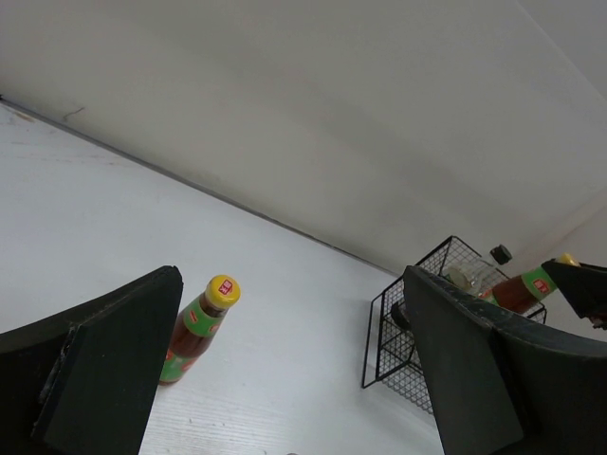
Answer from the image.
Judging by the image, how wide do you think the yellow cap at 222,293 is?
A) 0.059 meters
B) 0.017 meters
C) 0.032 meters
C
